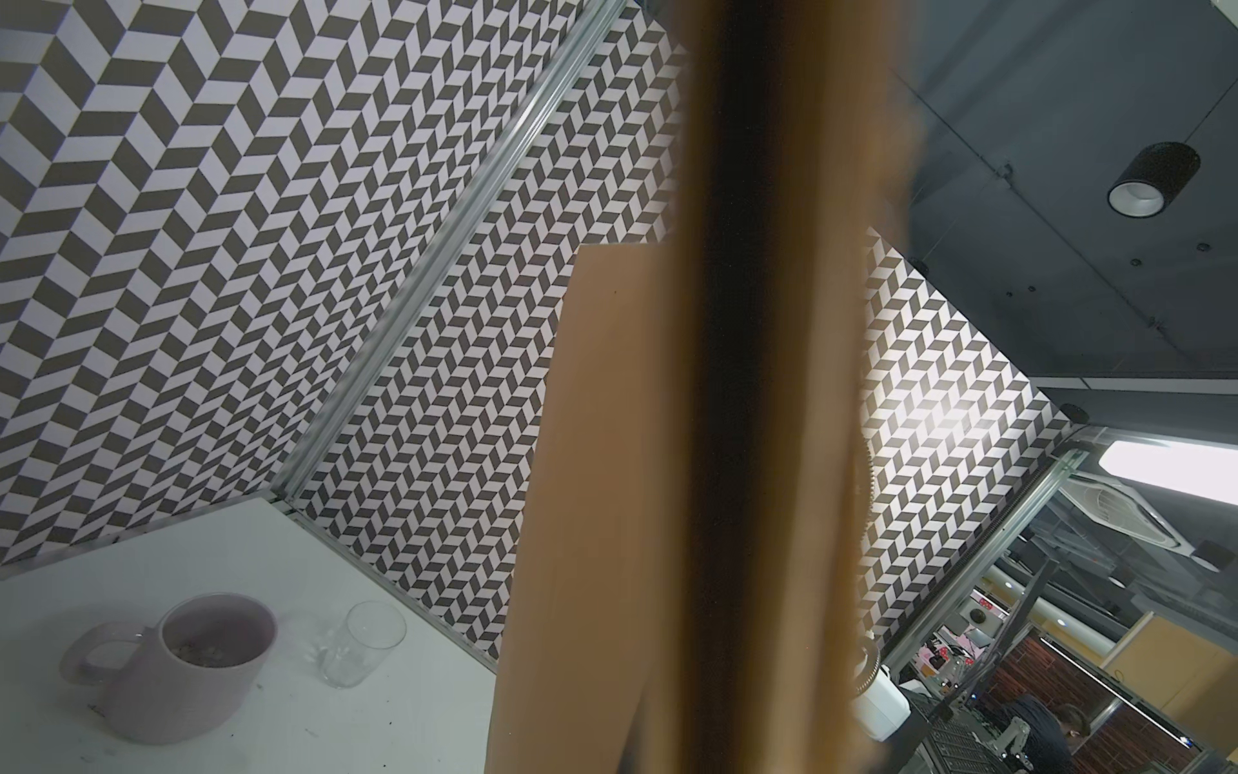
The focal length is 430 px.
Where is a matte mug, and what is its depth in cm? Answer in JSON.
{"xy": [178, 689], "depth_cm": 39.2}
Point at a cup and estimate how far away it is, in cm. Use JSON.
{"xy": [371, 630], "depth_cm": 54.2}
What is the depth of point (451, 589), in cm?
75.6
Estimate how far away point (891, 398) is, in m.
0.720
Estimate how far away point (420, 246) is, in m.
0.649
